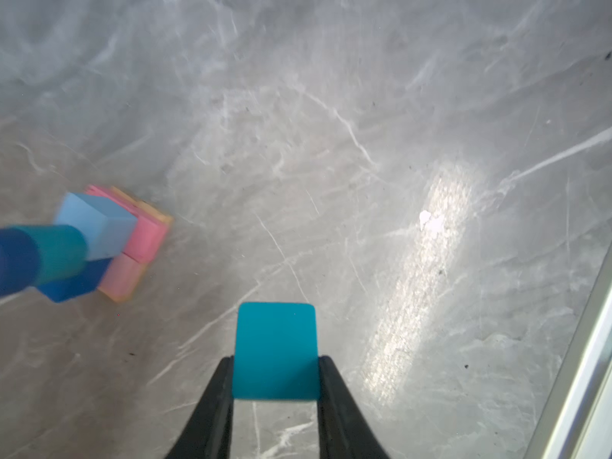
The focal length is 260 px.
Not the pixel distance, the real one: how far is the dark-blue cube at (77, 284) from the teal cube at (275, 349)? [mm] about 146 mm
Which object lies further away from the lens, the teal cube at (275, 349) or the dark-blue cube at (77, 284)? the dark-blue cube
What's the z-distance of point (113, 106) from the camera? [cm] about 19.7 cm
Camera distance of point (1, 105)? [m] about 0.195 m
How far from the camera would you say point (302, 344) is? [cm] about 9.3 cm
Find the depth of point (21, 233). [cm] about 10.6 cm
